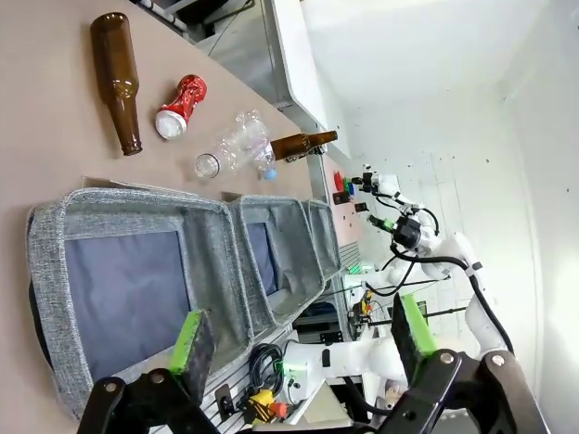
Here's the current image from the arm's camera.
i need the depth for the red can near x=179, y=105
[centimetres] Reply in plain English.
Estimated at 47.9cm.
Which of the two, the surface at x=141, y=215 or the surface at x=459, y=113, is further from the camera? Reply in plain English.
The surface at x=459, y=113.
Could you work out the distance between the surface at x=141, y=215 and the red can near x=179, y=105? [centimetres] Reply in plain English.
It's about 18.4cm.
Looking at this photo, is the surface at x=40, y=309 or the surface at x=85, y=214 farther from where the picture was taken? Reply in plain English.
The surface at x=85, y=214 is further away.
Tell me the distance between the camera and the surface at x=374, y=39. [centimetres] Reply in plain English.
Its depth is about 219.8cm.
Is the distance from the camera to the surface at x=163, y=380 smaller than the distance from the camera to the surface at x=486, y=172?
Yes.
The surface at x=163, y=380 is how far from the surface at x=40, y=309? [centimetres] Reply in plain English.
22.0cm or so.
